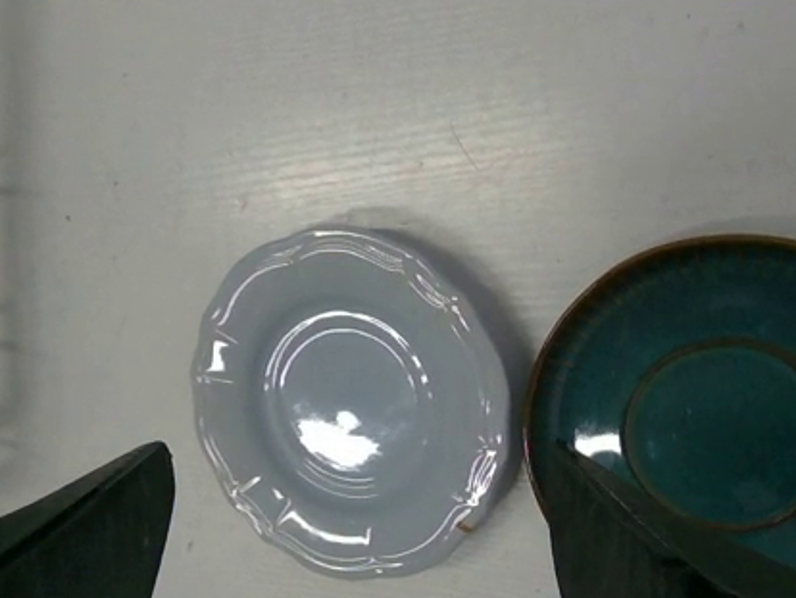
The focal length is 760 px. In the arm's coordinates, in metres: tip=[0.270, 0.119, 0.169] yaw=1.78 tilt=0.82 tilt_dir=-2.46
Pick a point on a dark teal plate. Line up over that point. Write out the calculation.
Dark teal plate: at (762, 383)
Where the gripper would land: (548, 360)
Offset right in the image ≈ 0.071 m
Offset up in the image ≈ -0.005 m
Image right, in the arm's axes = (cos(yaw), sin(yaw)) = (cos(1.78), sin(1.78)) = (-0.208, 0.978)
Image up, in the arm's axes = (-sin(yaw), cos(yaw)) = (-0.978, -0.208)
Move = offset right × image right + offset up × image up = 0.071 × (-0.208, 0.978) + (-0.005) × (-0.978, -0.208) = (-0.010, 0.070) m
Target = tip + move = (0.270, 0.119) + (-0.010, 0.070) = (0.260, 0.189) m
Length of the move = √((-0.010)² + 0.070²) = 0.071 m
Lined up before moving (within 0.02 m)? 0.071 ≥ 0.02, so no
